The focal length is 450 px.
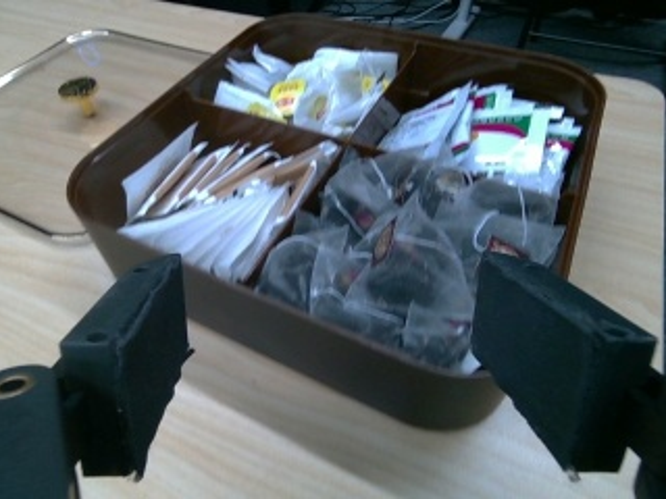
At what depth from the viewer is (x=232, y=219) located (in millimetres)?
232

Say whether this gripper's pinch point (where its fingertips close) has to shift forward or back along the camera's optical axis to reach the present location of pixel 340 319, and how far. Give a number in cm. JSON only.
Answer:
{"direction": "forward", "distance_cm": 8.4}

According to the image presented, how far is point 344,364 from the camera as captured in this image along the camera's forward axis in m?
0.199

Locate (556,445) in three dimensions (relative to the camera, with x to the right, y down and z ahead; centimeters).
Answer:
(3.6, 3.2, 7.6)

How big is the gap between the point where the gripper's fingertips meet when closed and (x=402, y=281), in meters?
0.087

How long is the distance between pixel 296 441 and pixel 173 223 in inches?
4.93

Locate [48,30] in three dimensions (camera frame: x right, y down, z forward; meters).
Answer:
(-0.331, -0.257, 0.494)

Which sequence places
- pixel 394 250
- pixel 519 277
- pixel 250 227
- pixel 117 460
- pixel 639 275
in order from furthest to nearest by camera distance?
pixel 639 275
pixel 250 227
pixel 394 250
pixel 519 277
pixel 117 460

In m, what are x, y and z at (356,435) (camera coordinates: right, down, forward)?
(0.011, 0.089, 0.216)

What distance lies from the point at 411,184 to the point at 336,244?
0.190 ft

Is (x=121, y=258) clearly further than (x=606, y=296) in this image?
No

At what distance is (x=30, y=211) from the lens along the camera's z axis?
1.011ft

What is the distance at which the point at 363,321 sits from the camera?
194 mm

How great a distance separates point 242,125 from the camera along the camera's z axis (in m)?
0.298

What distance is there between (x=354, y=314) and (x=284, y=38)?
10.81 inches

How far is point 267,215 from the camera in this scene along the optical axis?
23.4cm

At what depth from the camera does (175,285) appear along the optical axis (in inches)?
3.45

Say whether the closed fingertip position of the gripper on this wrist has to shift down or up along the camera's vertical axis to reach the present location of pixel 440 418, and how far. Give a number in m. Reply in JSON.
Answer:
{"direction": "down", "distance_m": 0.067}

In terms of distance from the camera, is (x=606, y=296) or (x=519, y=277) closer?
(x=519, y=277)

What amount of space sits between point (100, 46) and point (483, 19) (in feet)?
5.892

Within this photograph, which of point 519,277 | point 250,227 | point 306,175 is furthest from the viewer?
point 306,175

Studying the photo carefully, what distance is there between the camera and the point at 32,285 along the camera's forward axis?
26.5 centimetres

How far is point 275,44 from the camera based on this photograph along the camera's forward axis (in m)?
0.372

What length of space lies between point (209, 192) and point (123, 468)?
0.697 ft

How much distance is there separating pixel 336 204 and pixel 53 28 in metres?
0.478

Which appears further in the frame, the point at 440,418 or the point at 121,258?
the point at 121,258

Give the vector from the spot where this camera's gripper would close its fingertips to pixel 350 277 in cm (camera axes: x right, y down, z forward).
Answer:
(1.0, 0.5, 10.0)
